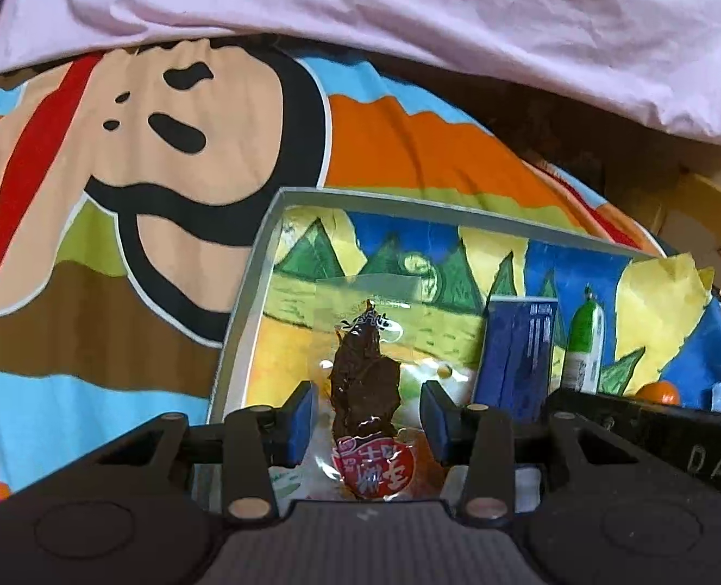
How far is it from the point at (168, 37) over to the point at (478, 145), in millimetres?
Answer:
298
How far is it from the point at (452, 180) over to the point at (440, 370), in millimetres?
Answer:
146
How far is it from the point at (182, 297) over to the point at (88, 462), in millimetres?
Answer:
150
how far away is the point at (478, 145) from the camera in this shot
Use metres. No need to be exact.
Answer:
0.32
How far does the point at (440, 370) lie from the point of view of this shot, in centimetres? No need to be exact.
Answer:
22
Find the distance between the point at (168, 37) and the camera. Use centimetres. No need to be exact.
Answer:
28
